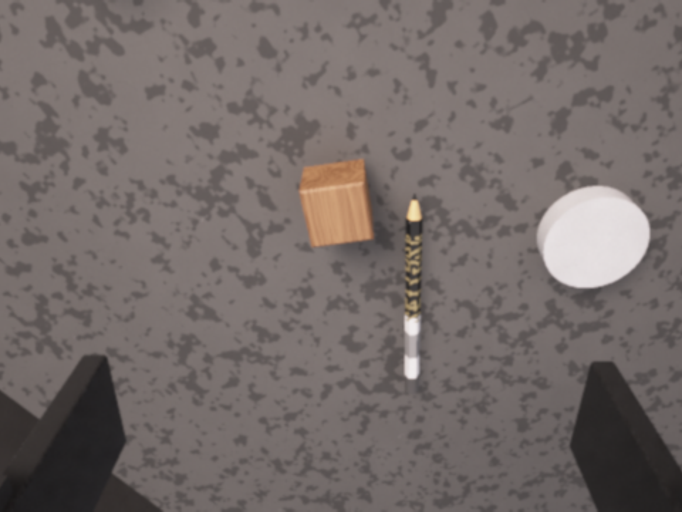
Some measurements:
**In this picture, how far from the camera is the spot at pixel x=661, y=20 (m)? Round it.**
0.24 m

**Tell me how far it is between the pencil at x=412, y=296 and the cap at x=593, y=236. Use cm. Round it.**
9 cm

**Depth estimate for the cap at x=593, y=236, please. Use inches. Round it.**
11 in

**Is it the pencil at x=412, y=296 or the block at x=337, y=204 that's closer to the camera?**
The block

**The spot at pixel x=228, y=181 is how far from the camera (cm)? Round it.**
28 cm

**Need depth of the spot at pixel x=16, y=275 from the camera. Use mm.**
310 mm

